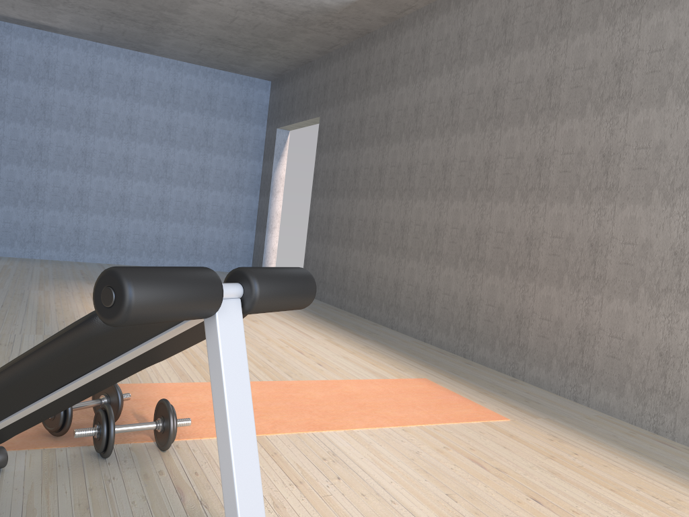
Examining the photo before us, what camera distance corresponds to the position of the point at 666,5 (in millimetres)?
3044

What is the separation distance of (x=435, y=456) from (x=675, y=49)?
2.33 meters

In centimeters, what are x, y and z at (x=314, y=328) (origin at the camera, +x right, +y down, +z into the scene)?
(-24, 56, 474)

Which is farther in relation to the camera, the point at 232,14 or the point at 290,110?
the point at 290,110

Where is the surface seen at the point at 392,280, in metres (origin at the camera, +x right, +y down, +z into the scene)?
(0.42, 0.19, 5.19)

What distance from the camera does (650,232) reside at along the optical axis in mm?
3029

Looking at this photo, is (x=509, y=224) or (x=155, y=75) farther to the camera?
(x=155, y=75)

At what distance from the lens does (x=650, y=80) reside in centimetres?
309

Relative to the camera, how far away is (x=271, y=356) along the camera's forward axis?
3.63 meters

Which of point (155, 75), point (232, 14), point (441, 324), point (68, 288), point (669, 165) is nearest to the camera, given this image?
point (669, 165)

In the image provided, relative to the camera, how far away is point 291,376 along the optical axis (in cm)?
322

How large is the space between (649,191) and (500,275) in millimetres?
1164

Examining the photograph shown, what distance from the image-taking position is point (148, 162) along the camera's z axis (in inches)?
310

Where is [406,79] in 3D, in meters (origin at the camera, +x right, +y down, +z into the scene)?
(0.55, -1.57, 5.24)

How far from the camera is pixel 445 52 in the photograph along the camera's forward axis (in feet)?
15.6

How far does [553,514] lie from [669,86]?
7.30 ft

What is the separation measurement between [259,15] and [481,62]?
8.23 feet

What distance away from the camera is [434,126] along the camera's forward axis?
4.80m

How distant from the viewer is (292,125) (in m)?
7.75

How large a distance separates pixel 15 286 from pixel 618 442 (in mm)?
4794

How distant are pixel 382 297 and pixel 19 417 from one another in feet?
13.6

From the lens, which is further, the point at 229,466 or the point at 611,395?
the point at 611,395

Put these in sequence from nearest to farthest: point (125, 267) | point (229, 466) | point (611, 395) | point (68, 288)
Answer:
1. point (125, 267)
2. point (229, 466)
3. point (611, 395)
4. point (68, 288)
